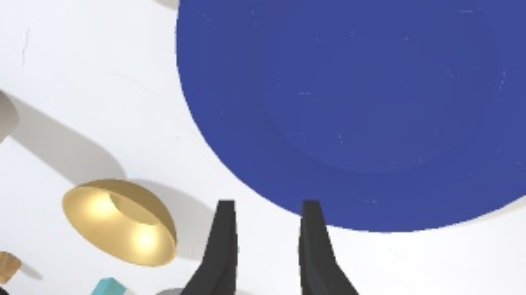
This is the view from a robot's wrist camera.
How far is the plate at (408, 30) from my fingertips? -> 5.0 inches.
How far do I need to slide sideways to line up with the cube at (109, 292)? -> Left 7.7 inches.
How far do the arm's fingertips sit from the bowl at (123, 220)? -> 11.3 inches.
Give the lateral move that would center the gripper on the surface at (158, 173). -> Left 3.5 inches.
